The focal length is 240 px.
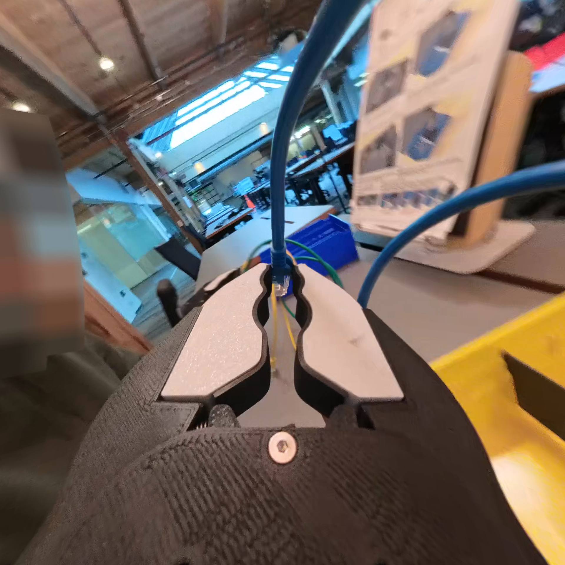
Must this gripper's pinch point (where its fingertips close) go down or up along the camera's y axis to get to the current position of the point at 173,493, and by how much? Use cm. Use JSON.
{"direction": "down", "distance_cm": 4.7}

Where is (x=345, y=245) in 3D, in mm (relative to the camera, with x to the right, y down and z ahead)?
(168, -99, 638)

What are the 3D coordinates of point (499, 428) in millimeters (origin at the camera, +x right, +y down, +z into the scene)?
(210, 141, 229)

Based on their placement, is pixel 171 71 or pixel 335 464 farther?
pixel 171 71

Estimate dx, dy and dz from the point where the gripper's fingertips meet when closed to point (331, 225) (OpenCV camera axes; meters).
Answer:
(0.167, -0.188, 0.668)

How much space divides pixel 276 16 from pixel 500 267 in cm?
625.8

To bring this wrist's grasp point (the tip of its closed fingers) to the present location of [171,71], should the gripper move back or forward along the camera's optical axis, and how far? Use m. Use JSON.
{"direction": "forward", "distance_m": 3.997}

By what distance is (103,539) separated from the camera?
3.9cm

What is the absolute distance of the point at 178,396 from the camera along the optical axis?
2.51 inches

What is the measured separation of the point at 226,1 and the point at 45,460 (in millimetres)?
5117

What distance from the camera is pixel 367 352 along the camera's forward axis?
0.076 m

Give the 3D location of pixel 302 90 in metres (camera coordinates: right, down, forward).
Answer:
(0.006, -0.055, 0.068)

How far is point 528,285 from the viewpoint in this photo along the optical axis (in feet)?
1.124

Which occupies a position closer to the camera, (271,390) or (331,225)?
(271,390)

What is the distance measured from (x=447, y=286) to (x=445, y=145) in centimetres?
22.5

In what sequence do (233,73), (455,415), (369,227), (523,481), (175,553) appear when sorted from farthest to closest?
(233,73) → (369,227) → (523,481) → (455,415) → (175,553)

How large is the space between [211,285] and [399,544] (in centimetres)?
52.1

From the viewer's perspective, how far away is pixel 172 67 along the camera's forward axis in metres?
4.338

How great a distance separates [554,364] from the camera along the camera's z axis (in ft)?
0.716

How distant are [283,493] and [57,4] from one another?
447.3 centimetres

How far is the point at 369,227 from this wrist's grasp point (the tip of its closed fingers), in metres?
0.436

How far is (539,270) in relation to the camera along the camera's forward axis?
0.354 meters

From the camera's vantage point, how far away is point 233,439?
0.168 ft

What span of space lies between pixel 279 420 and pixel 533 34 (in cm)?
321.9

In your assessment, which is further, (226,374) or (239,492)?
(226,374)

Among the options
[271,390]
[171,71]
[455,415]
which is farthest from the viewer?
[171,71]

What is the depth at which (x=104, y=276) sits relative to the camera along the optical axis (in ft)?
15.035
